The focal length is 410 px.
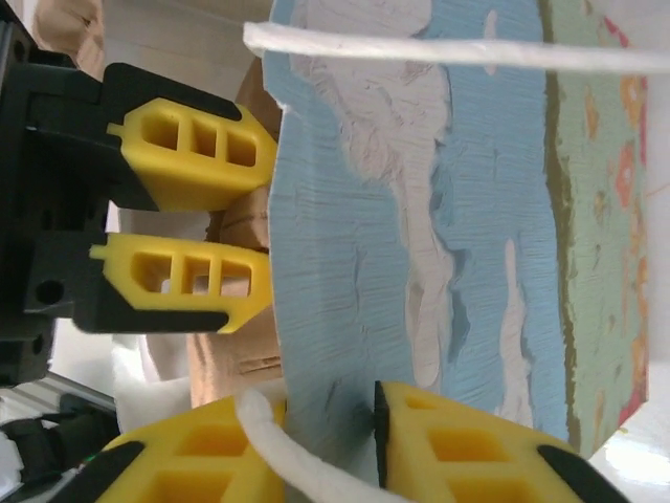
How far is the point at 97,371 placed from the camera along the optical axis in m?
0.587

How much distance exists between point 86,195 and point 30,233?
1.54 inches

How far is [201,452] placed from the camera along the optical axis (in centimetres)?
7.1

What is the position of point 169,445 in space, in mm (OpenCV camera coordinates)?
(-26, 30, 64)

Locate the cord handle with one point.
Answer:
(419, 47)

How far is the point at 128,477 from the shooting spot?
56 millimetres

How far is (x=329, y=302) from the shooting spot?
92 millimetres

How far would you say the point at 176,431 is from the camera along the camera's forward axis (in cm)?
6.8

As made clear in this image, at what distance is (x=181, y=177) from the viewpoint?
0.122 metres

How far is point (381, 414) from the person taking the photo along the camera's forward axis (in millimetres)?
81

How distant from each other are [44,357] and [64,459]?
524 millimetres

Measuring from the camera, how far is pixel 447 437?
0.233ft

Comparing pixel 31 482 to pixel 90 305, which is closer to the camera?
pixel 90 305

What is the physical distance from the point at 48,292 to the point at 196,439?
61 mm

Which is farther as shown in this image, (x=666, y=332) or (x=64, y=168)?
(x=666, y=332)

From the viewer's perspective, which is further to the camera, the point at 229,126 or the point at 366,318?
the point at 229,126

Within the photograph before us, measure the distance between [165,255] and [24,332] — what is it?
0.131 ft

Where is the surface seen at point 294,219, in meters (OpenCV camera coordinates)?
(-0.008, -0.007, 0.089)
